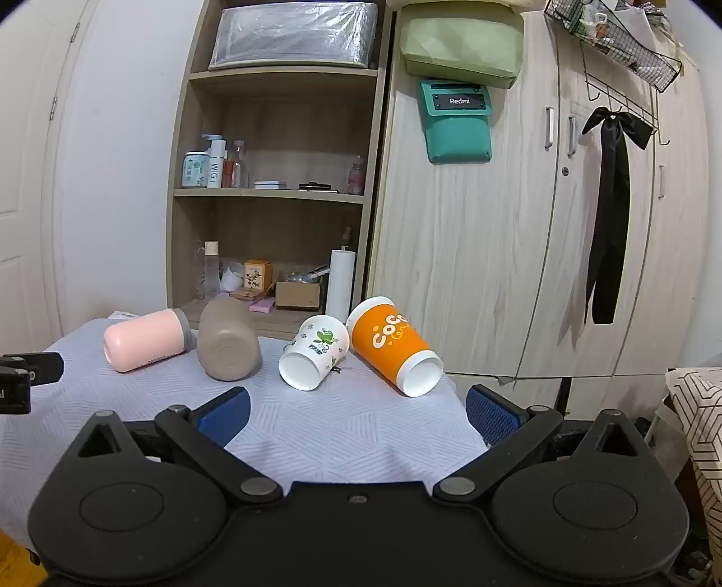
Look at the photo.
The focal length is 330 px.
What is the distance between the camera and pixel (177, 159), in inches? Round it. 26
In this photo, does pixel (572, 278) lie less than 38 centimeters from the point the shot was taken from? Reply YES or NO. NO
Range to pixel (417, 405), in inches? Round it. 15
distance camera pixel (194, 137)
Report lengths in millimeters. 710
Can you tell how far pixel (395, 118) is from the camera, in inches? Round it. 23
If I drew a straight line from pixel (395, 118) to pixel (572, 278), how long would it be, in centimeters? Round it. 54
